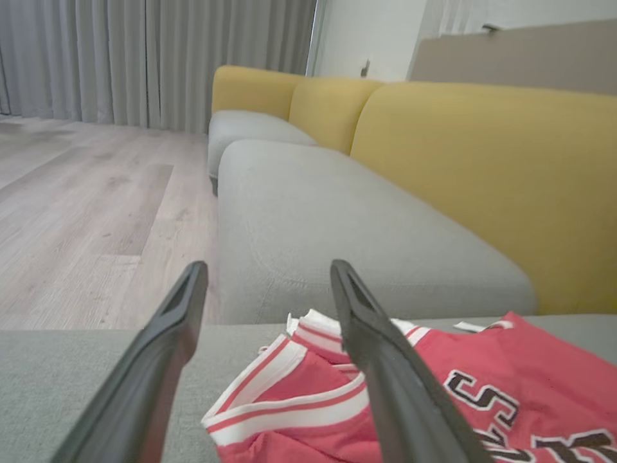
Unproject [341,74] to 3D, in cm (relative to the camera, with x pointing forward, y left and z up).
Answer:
(244.5, -24.0, 118.1)

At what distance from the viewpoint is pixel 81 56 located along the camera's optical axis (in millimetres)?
2623

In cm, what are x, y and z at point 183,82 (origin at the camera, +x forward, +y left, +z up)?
(298.4, 122.4, 146.5)

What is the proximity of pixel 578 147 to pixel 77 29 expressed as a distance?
3.579 meters

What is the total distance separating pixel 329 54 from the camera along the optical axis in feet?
8.821

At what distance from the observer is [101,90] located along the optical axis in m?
2.782

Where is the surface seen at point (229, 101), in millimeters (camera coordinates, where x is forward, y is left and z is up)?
(2443, 626, 1025)

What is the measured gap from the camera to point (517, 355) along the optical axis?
313 millimetres

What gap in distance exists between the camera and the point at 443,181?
950mm

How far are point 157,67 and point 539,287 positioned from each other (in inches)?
131.76

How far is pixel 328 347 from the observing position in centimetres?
26.2

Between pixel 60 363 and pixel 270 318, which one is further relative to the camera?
pixel 270 318

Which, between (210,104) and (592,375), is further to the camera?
(210,104)

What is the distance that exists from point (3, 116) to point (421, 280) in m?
3.731

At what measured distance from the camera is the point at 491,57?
122.6 cm

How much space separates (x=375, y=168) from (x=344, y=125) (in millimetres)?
385

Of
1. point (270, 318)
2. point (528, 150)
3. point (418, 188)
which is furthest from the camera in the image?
point (418, 188)

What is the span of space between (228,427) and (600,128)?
78.7 centimetres

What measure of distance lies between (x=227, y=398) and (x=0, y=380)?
0.590ft

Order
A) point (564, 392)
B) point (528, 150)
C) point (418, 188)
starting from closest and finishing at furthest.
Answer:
point (564, 392) < point (528, 150) < point (418, 188)

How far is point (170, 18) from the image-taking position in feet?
8.987

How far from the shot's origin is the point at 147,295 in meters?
0.839

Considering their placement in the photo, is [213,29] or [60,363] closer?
[60,363]
